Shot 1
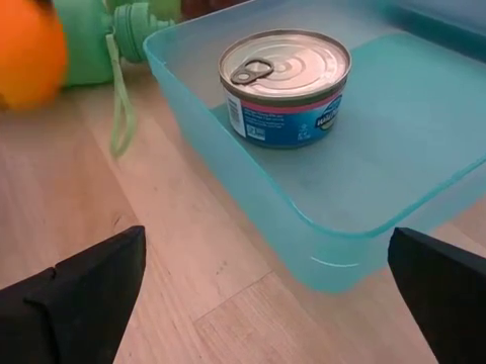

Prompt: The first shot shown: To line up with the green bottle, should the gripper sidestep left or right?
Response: left

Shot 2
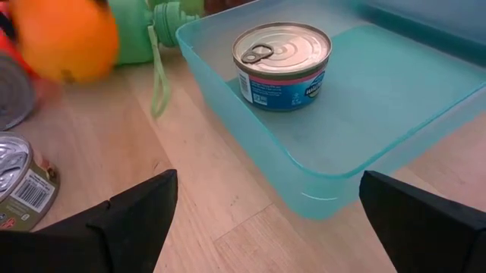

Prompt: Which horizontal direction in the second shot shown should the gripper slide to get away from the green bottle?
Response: right

